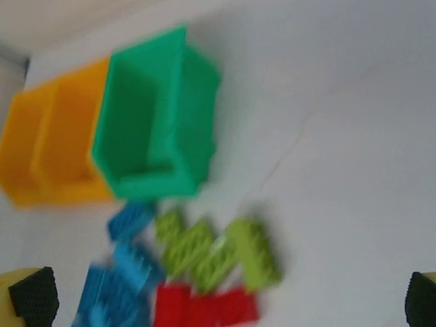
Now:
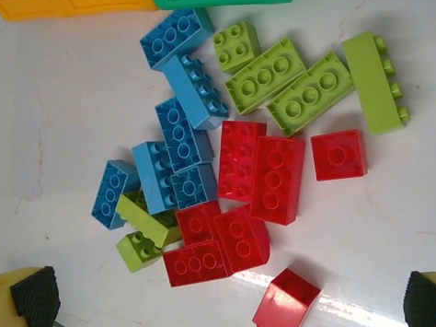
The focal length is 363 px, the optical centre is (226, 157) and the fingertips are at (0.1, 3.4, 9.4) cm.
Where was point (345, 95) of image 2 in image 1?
[238, 262]
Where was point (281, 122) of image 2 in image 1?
[197, 285]
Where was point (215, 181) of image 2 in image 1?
out of view
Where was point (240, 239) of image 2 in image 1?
out of view
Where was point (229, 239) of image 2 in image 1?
out of view
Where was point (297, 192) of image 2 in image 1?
out of view
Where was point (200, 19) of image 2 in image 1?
[144, 208]
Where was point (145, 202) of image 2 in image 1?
out of view
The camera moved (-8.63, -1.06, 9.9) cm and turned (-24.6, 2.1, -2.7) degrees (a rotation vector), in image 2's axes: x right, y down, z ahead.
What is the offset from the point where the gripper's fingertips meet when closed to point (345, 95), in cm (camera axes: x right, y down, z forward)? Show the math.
Same point in image 1: (238, 262)
Lens distortion: small
With the camera's turn undone = (238, 262) rotated by (24.6, -2.1, 2.7) degrees = (223, 103)
Parallax in x = 223 - 345 = -122 px
Pixels from centre = 223 - 226 = -3 px
Depth = (focal length * move right - pixels from centre * move ahead) / parallax = (363 * (-8.63) - (-3) * 9.9) / (-122) = (-3132.69 - (-29.7)) / (-122) = -3102.99 / (-122) = 25.4 cm
Right of the camera = (x - centre x) * depth / focal length = (345 - 226) * 25.4 / 363 = 8.3 cm
Down from the camera = (y - centre y) * depth / focal length = (95 - 157) * 25.4 / 363 = -4.3 cm
Offset = (right, down, depth) - fingertips = (8.3, -4.3, 25.4) - (0.1, 3.4, 9.4) = (8.2, -7.7, 16.0) cm
Between the fingers? no
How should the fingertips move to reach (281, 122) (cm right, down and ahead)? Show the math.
Same point in image 1: (197, 285)
Lens distortion: small
With the camera's turn undone = (197, 285) rotated by (24.6, -2.1, 2.7) degrees = (183, 123)
Parallax in x = 183 - 281 = -98 px
Pixels from centre = 183 - 226 = -43 px
Depth = (focal length * move right - pixels from centre * move ahead) / parallax = (363 * (-8.63) - (-43) * 9.9) / (-98) = (-3132.69 - (-425.7)) / (-98) = -2706.99 / (-98) = 27.6 cm
Right of the camera = (x - centre x) * depth / focal length = (281 - 226) * 27.6 / 363 = 4.2 cm
Down from the camera = (y - centre y) * depth / focal length = (122 - 157) * 27.6 / 363 = -2.7 cm
Offset = (right, down, depth) - fingertips = (4.2, -2.7, 27.6) - (0.1, 3.4, 9.4) = (4.1, -6.1, 18.2) cm
Between the fingers? no
